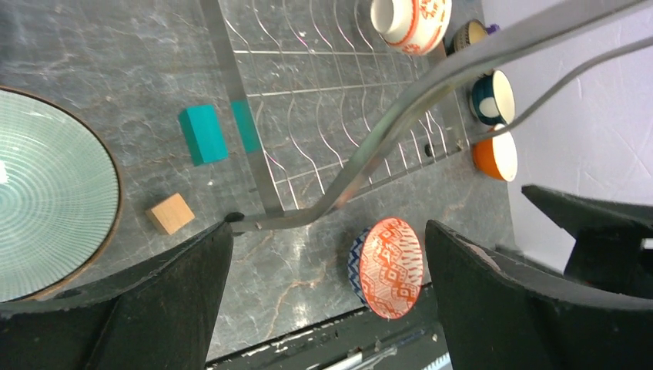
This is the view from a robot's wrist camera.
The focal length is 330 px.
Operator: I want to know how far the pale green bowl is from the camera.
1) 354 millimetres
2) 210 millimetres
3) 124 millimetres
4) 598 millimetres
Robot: 2
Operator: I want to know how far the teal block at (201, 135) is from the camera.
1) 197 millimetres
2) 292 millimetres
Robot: 2
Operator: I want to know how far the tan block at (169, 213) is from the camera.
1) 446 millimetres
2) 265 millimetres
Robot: 2
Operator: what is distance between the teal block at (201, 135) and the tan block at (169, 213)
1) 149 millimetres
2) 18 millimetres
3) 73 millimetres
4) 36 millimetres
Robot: 3
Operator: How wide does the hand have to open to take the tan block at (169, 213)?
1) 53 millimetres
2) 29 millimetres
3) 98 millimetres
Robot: 2
